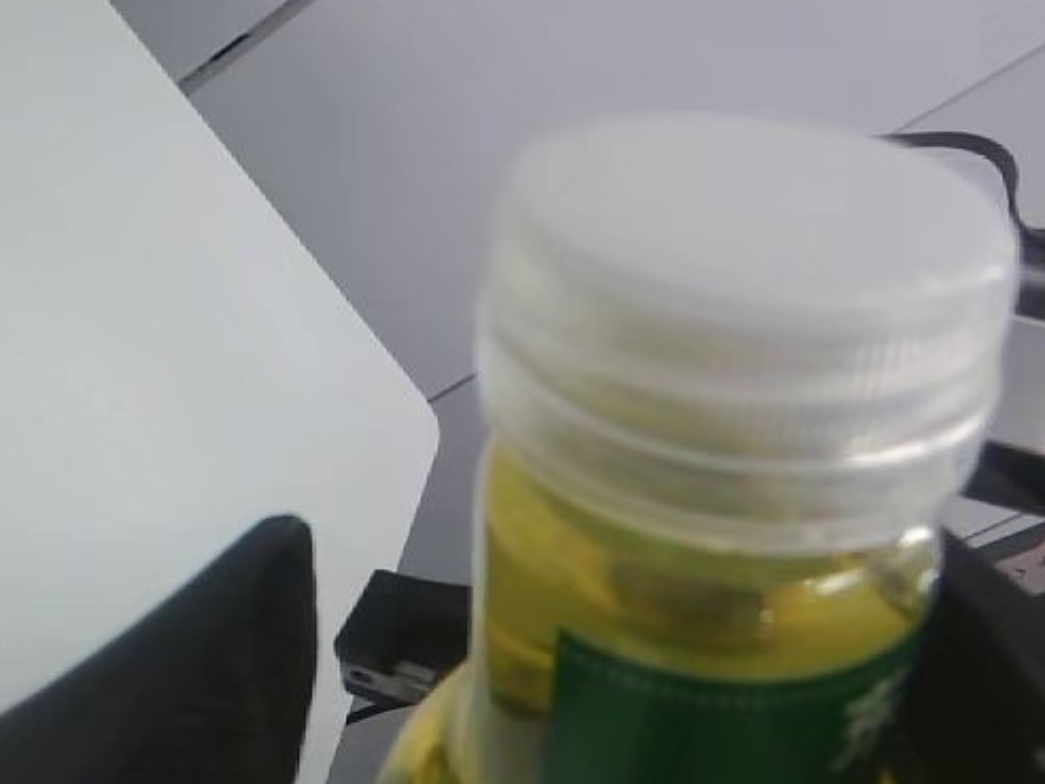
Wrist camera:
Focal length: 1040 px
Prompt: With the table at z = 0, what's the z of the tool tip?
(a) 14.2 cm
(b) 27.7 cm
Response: (b)

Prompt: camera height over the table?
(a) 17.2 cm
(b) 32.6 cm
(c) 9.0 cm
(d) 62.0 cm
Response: (b)

